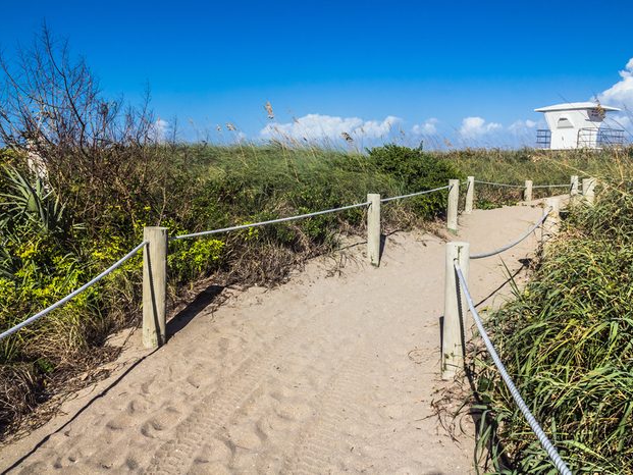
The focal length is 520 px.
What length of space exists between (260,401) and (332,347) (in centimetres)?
122

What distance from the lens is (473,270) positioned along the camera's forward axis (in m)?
7.57

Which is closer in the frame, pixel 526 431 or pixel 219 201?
pixel 526 431

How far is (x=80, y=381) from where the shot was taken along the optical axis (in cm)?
408

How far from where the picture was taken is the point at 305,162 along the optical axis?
9.91 meters

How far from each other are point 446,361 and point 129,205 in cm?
393

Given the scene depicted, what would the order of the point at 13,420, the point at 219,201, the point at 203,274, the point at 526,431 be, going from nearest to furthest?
the point at 526,431 < the point at 13,420 < the point at 203,274 < the point at 219,201

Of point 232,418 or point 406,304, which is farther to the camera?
point 406,304

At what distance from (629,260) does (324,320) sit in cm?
295

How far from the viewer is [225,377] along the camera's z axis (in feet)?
13.9

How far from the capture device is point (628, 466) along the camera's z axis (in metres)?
2.45

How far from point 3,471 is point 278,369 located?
6.75 ft

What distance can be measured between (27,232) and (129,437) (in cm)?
295

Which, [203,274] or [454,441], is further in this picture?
[203,274]

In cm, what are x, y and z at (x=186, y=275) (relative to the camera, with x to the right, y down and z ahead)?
(-148, 43, 592)

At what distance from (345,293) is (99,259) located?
2.87 metres

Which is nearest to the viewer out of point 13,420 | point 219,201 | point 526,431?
point 526,431

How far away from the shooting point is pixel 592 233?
16.1 feet

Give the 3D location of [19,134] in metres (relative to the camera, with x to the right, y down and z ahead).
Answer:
(-3.41, -1.19, 6.03)

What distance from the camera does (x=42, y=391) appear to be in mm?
3964

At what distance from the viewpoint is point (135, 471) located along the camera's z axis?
3131 mm

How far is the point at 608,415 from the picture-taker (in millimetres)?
2700

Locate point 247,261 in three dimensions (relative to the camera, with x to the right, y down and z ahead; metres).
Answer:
(-0.85, 0.29, 6.39)
